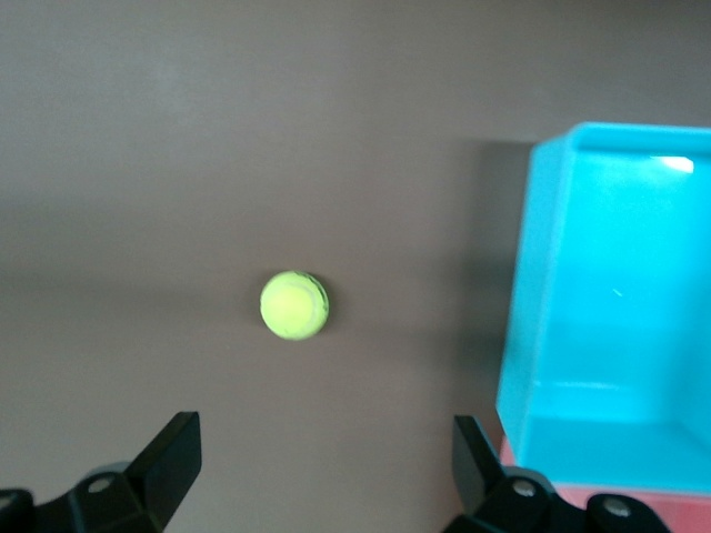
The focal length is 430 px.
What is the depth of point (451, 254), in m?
0.46
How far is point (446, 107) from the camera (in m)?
0.43
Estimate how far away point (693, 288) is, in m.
0.47
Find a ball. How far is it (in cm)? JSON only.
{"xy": [292, 305], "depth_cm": 41.8}
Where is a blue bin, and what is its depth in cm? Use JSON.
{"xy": [612, 288], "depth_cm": 46.7}
